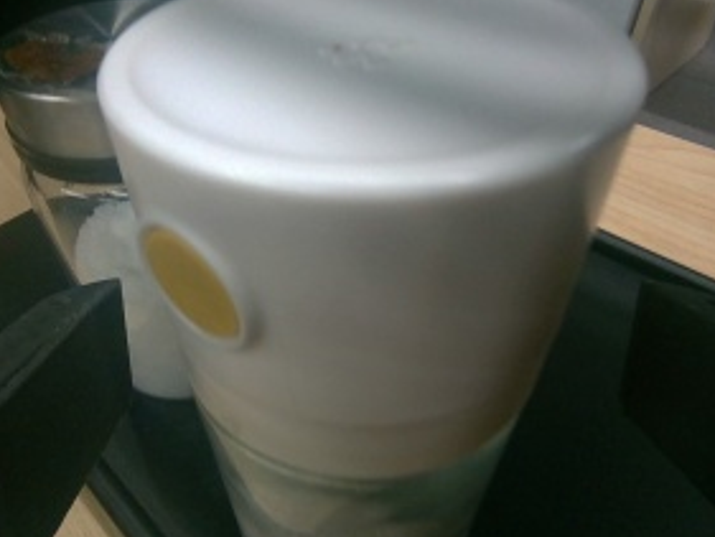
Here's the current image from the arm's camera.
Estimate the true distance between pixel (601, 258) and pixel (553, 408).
7.9 cm.
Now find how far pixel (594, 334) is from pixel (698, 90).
181.0 cm.
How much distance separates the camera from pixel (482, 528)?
15.1 cm.
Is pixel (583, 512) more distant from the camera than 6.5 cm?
Yes.
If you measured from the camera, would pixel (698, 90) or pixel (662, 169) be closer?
Pixel (662, 169).
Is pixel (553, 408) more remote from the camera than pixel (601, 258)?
No.
